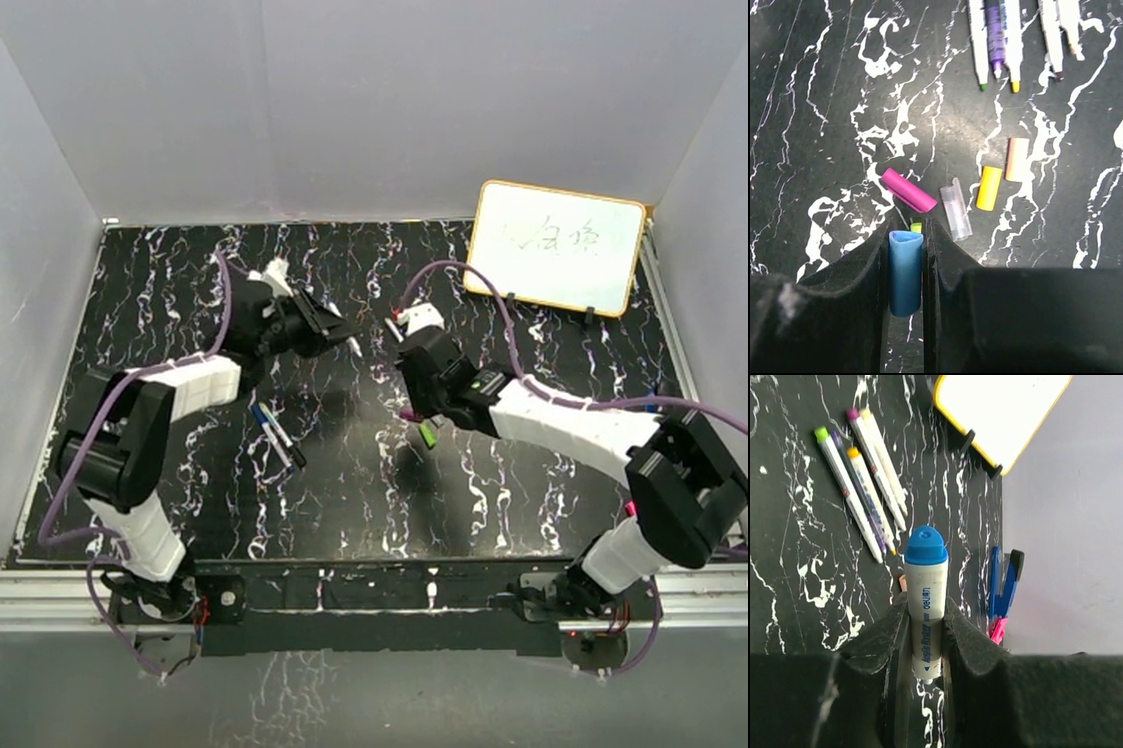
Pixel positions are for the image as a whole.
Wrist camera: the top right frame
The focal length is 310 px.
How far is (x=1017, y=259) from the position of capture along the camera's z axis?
0.763ft

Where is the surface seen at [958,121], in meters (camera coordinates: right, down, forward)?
(0.015, -0.046, 0.218)

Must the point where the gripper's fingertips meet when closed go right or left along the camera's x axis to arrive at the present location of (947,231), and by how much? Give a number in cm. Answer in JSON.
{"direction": "right", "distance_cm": 2.1}

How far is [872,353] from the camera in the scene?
7.1 centimetres

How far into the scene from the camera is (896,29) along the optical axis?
0.685 feet

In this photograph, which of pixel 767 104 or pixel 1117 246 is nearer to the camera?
pixel 767 104

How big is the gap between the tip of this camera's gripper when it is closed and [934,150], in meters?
0.084

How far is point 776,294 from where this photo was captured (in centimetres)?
3.2

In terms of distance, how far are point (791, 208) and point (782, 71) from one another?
9.7 cm

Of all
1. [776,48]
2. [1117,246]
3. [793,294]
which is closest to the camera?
[793,294]

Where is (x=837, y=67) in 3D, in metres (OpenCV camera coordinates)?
(-0.069, -0.083, 0.210)

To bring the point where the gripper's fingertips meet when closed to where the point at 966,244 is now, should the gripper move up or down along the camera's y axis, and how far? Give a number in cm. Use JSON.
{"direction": "down", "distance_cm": 2.5}

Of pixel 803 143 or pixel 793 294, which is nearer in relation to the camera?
pixel 793 294

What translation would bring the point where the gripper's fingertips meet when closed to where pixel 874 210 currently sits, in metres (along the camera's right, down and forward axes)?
(-0.032, -0.001, 0.074)

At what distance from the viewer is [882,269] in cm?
8.2

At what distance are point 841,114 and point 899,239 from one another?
132 millimetres

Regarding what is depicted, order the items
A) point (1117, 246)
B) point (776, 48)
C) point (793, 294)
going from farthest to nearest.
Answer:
point (1117, 246)
point (776, 48)
point (793, 294)

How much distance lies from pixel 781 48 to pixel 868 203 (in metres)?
0.123

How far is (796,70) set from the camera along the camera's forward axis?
8.21 inches

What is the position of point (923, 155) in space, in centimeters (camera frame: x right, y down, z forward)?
(-0.9, -2.3, 22.0)

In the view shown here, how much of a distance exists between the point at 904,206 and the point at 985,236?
6.4cm

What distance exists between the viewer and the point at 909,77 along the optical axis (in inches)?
8.39

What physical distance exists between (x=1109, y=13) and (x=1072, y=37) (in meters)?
0.035

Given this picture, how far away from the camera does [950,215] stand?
217 millimetres

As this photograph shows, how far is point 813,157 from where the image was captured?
0.216 metres

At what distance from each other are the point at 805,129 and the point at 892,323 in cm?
16.0

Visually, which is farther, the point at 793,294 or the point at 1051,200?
the point at 1051,200
